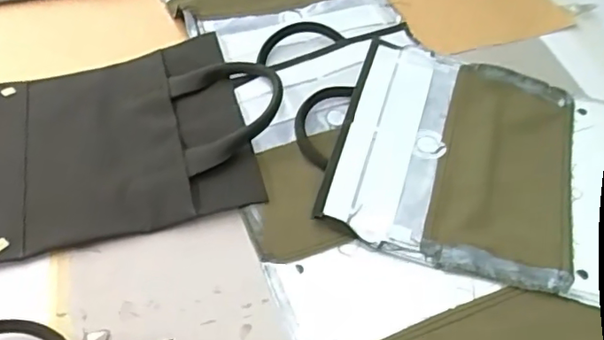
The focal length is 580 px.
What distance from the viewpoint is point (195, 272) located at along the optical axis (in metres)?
0.484

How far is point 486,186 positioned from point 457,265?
9.0 cm

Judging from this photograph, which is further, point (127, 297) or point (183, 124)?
point (183, 124)

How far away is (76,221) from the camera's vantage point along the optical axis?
51.3 centimetres

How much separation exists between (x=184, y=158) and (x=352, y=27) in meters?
0.267

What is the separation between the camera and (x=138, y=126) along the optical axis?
1.879ft

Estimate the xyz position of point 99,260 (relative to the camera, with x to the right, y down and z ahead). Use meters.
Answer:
(-0.170, 0.076, 0.491)

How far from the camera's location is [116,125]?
1.878ft

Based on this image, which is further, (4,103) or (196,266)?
(4,103)

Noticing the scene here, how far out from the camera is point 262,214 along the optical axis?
51.8cm

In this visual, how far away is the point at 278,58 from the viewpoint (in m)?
0.650

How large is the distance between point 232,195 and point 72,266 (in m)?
0.147

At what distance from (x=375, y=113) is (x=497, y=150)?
0.121 m

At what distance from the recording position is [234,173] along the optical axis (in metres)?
0.546

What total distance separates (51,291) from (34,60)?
38.6 cm

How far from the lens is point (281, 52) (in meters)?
0.646

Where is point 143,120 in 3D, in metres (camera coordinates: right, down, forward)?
(-0.157, -0.049, 0.579)

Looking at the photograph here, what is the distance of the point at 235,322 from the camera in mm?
457

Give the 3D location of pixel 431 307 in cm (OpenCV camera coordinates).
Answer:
(10.2, 10.9, 46.1)

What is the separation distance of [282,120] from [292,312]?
204 millimetres

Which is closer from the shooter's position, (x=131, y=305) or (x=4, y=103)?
(x=131, y=305)
